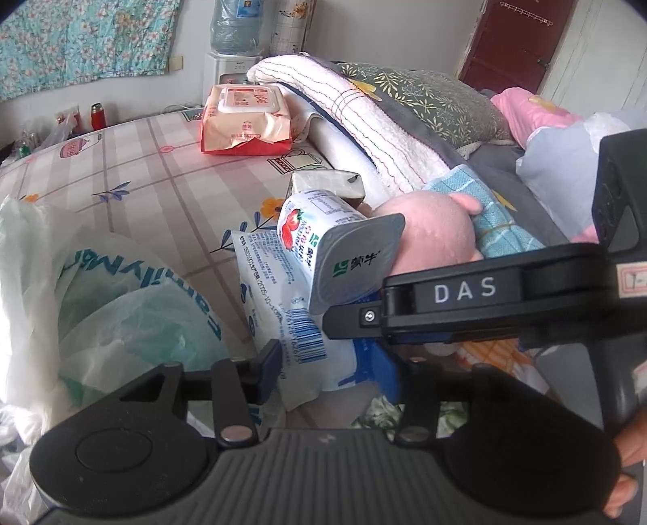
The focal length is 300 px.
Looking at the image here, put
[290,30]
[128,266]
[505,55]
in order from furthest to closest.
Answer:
[505,55], [290,30], [128,266]

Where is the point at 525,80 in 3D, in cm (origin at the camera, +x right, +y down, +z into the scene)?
(163.8, -163.1, 170.3)

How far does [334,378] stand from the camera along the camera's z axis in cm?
15.9

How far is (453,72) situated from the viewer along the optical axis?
2204 millimetres

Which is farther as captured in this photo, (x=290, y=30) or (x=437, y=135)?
(x=290, y=30)

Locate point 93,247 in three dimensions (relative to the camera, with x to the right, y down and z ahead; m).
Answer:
(-0.131, -0.017, 0.134)

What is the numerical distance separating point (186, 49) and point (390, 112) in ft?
5.298

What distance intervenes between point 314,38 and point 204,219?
1917 mm

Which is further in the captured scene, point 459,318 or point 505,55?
point 505,55

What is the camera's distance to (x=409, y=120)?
33.3cm

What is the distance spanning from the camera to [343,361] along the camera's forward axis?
0.159 metres

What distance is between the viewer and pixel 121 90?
115.5cm

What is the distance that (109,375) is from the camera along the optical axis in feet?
0.312

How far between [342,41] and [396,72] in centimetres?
169.1

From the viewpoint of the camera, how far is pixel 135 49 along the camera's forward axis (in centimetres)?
101.5

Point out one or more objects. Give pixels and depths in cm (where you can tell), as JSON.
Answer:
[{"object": "orange wipes pack", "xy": [247, 121], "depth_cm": 30.7}, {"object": "plush", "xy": [432, 234]}, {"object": "packet", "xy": [278, 282]}, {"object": "towel", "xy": [497, 222], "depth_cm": 23.3}, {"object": "cup", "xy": [323, 238]}, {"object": "tissue pack", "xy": [323, 182]}]

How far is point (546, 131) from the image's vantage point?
0.312m

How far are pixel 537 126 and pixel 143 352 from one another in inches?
26.67
